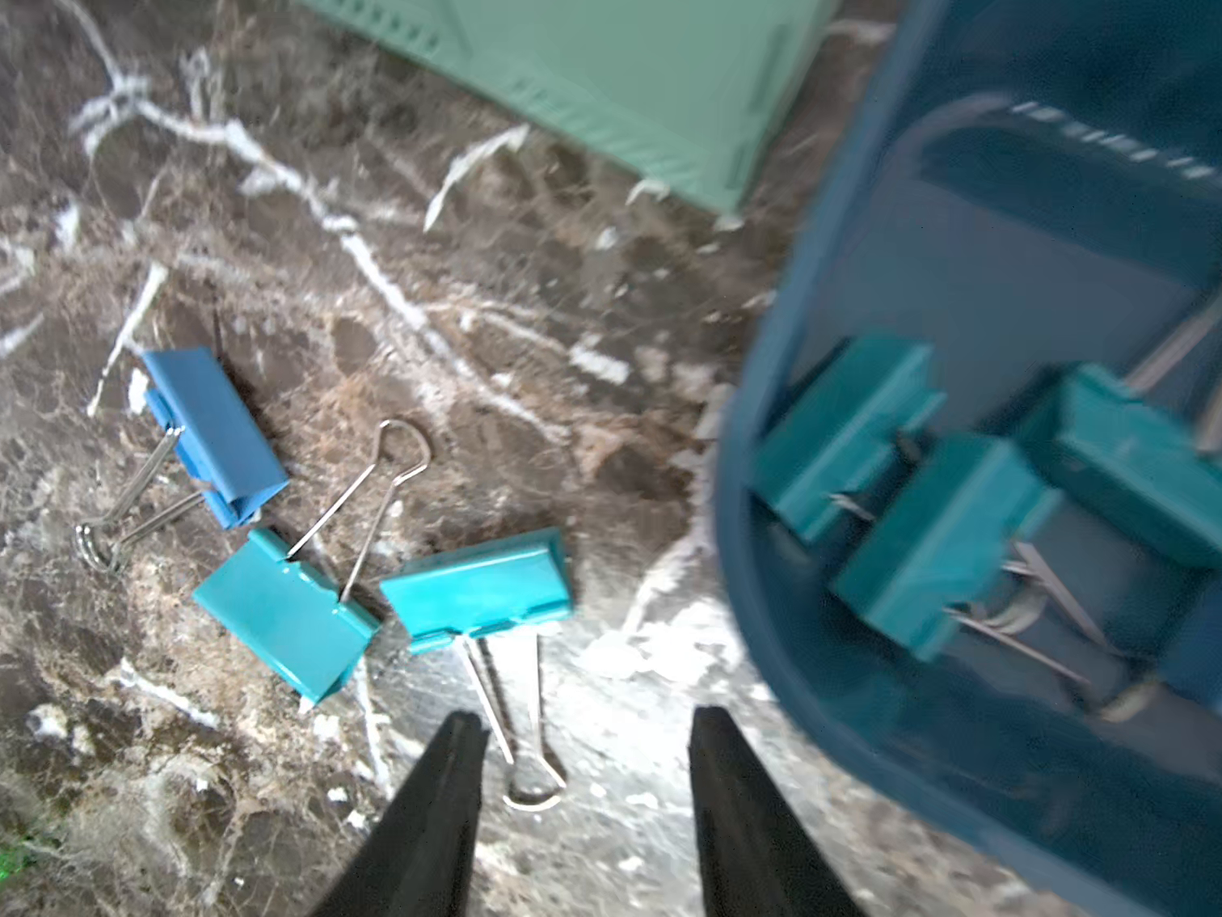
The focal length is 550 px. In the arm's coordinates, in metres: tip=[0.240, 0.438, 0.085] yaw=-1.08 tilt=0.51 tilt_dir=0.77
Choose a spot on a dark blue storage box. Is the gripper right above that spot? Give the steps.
Dark blue storage box: at (1111, 103)
Going straight down, the gripper lands at: (618, 618)
Error right in the picture ≈ 0.123 m
Error up in the picture ≈ 0.130 m
Picture right, in the arm's axes = (cos(yaw), sin(yaw)) = (cos(-1.08), sin(-1.08)) = (0.471, -0.882)
Picture up, in the arm's axes = (-sin(yaw), cos(yaw)) = (0.882, 0.471)
Move = error right * picture right + error up * picture up = 0.123 * (0.471, -0.882) + 0.130 * (0.882, 0.471) = (0.173, -0.047) m
Target = tip + move = (0.240, 0.438) + (0.173, -0.047) = (0.413, 0.391) m
Length of the move = sqrt(0.173^2 + (-0.047)^2) = 0.179 m
Lined up (within 0.02 m)? 0.179 >= 0.02, so no
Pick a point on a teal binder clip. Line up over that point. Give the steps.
Teal binder clip: at (863, 409)
Going straight down, the gripper lands at: (618, 618)
Error right in the picture ≈ 0.062 m
Error up in the picture ≈ 0.059 m
Picture right, in the arm's axes = (cos(yaw), sin(yaw)) = (cos(-1.08), sin(-1.08)) = (0.471, -0.882)
Picture up, in the arm's axes = (-sin(yaw), cos(yaw)) = (0.882, 0.471)
Move = error right * picture right + error up * picture up = 0.062 * (0.471, -0.882) + 0.059 * (0.882, 0.471) = (0.081, -0.027) m
Target = tip + move = (0.240, 0.438) + (0.081, -0.027) = (0.321, 0.411) m
Length of the move = sqrt(0.081^2 + (-0.027)^2) = 0.085 m
Already lined up (within 0.02 m)? 0.085 >= 0.02, so no
